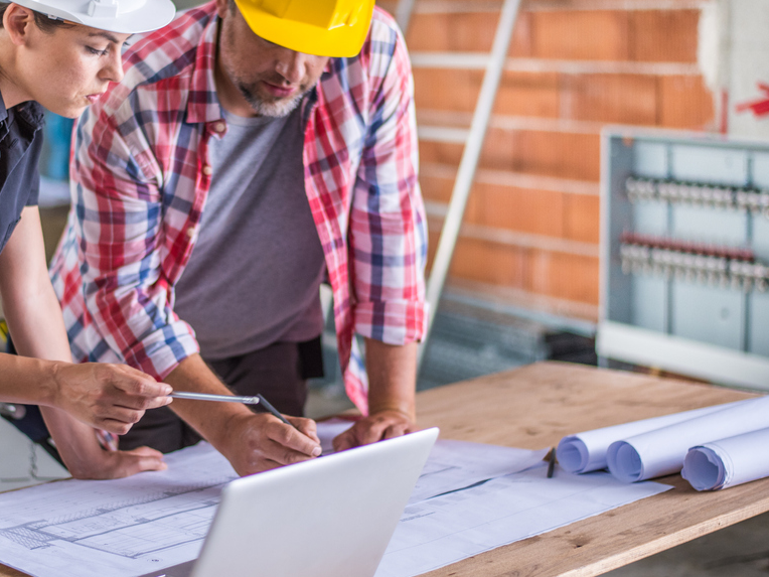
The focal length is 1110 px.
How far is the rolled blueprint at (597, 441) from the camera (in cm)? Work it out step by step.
Endpoints: (557, 444), (739, 403)
Actual span ≈ 25.3 cm
Span in the image = √((739 − 557)² + (444 − 403)²) = 187 px
Depth = focal length × actual span ÷ span in the image = 1110 × 25.3 ÷ 187 = 150.2 cm
